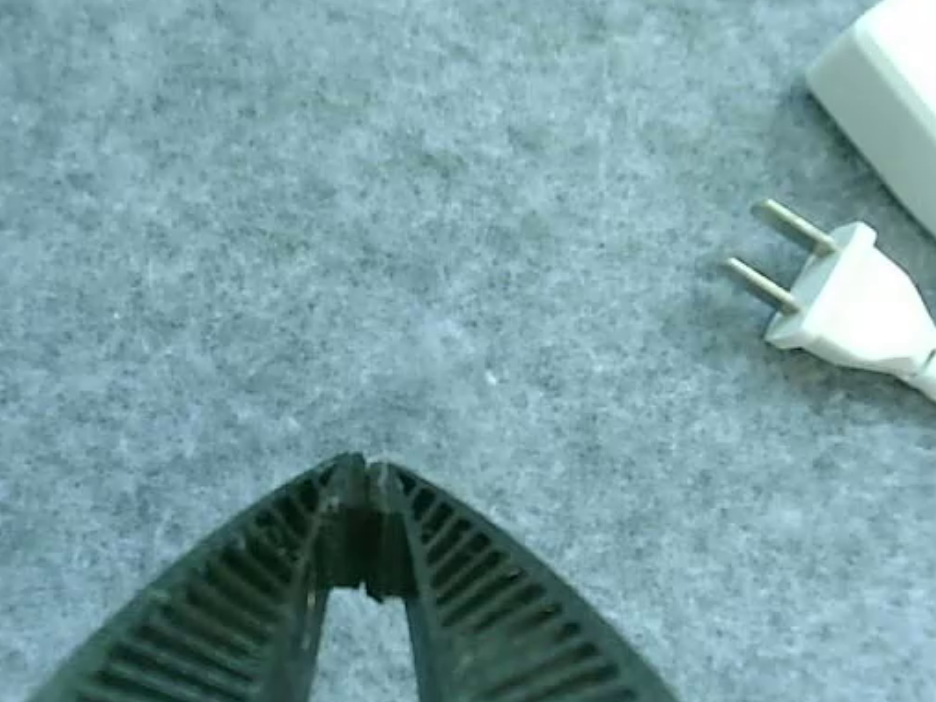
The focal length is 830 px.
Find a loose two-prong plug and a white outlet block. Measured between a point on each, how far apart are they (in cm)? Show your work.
Loose two-prong plug: at (850, 304), depth ≈ 14.0 cm
White outlet block: at (924, 83), depth ≈ 13.8 cm
Difference in the image plane ≈ 3.8 cm
Depth difference = 14.0 − 13.8 = 0.2 cm
Straight-line distance = √(difference in the image plane² + depth difference²) = √(3.8² + 0.2²) = 3.8 cm
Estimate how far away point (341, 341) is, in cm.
14.8
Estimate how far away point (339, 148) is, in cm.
15.4
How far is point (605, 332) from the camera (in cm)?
15.0
